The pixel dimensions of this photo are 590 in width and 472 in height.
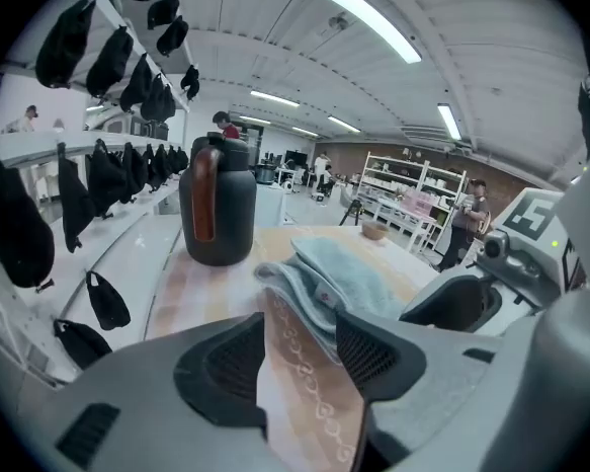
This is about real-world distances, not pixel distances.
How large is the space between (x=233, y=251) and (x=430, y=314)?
0.296 m

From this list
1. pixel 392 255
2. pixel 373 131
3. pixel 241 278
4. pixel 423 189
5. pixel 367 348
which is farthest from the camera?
pixel 373 131

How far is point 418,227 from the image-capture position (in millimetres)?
1653

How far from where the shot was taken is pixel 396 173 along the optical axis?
12.238 ft

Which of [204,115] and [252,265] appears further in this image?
[204,115]

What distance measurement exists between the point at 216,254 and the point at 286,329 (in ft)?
0.545

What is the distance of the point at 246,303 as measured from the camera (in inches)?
8.13

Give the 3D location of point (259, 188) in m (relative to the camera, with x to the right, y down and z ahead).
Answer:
(-0.377, -0.501, 1.564)

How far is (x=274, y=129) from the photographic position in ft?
17.012

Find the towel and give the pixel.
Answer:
[345, 276]

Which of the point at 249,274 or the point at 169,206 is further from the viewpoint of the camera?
the point at 169,206

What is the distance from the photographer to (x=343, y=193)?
229.7 centimetres

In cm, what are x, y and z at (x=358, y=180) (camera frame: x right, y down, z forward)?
(221.9, -194.4, 491.8)

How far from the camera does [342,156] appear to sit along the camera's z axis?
5.394m

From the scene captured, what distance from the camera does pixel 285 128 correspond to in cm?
521.6

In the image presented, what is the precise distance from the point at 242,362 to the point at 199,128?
556.9cm

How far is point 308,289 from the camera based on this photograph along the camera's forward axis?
17.5 cm

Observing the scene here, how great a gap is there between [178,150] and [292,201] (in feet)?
10.433
